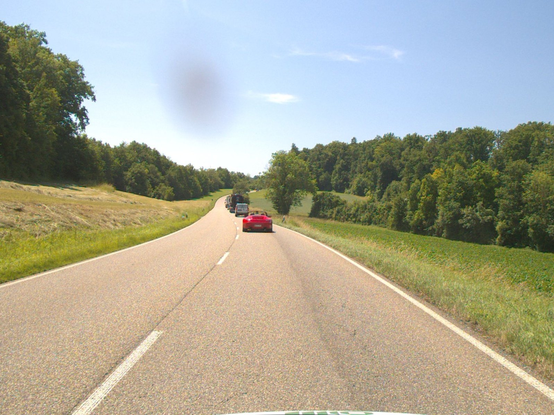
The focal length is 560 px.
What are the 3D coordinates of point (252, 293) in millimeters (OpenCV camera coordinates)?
(-424, 1458, 9979)

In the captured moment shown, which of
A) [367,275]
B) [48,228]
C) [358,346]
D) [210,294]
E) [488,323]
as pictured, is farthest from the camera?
[48,228]

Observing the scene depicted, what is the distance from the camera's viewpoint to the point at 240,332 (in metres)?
6.83

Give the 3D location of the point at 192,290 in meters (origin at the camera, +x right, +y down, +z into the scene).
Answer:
(-1.55, 1.45, 10.34)

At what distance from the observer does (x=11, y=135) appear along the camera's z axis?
58.9 m

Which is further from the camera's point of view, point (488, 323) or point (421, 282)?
point (421, 282)

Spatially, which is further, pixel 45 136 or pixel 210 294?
pixel 45 136

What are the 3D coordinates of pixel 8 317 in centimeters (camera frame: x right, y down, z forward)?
(-374, 146, 796)

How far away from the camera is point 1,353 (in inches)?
235

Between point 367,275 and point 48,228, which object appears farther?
point 48,228

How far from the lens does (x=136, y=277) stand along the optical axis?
40.9 ft

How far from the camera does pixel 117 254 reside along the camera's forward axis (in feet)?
60.3

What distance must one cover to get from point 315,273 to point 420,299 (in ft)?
13.0

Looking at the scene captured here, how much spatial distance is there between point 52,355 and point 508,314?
5.68 m

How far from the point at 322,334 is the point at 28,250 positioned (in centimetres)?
1382

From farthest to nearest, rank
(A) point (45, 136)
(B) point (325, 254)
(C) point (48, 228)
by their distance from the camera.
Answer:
(A) point (45, 136) → (C) point (48, 228) → (B) point (325, 254)

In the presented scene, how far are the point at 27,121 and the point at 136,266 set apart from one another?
6332cm

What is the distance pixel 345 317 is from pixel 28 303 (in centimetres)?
508

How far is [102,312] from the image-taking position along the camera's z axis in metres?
8.11

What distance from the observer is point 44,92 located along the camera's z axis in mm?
70633

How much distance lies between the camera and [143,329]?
709 cm

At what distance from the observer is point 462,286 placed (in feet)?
32.8

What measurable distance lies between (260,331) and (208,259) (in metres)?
9.48
